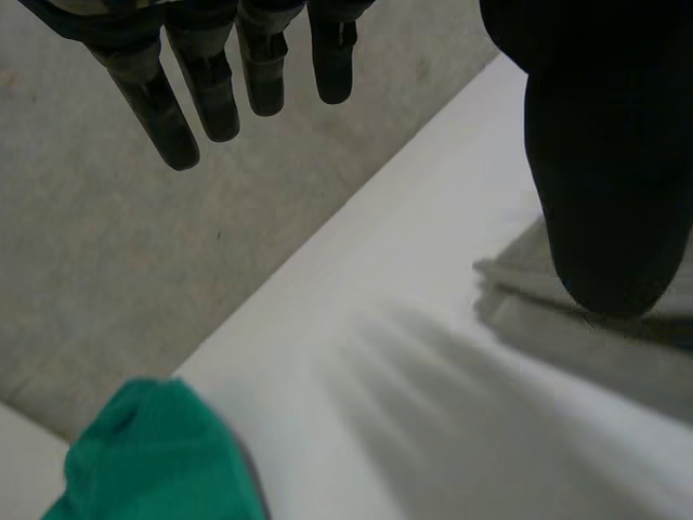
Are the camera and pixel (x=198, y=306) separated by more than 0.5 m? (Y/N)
Y
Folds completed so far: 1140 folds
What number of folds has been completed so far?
1140 folds
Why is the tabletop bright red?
It isn't red; the tabletop is white.
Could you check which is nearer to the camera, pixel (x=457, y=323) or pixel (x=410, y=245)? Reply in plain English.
The nearer one is pixel (x=457, y=323).
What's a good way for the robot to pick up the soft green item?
Pinch a raised fold gently and lift.
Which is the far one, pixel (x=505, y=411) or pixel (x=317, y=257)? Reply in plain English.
That's pixel (x=317, y=257).
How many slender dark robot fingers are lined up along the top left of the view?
There are four slender dark fingers lined up there.
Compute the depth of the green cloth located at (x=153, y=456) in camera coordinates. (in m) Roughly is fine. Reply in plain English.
Maybe 0.29 m.
